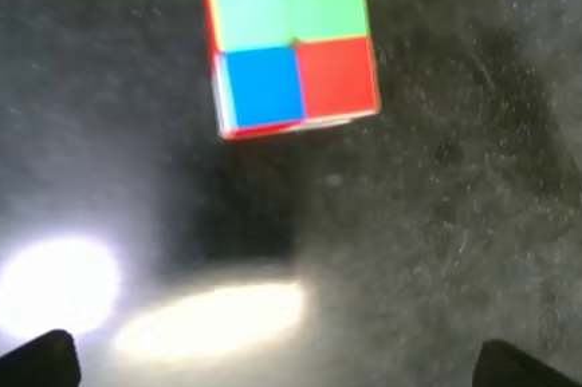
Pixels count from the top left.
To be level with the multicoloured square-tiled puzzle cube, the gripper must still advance 7.5 cm.
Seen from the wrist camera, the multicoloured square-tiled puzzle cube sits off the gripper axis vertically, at 5.0 cm up.
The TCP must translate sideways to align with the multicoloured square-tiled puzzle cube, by 0.4 cm to the right.
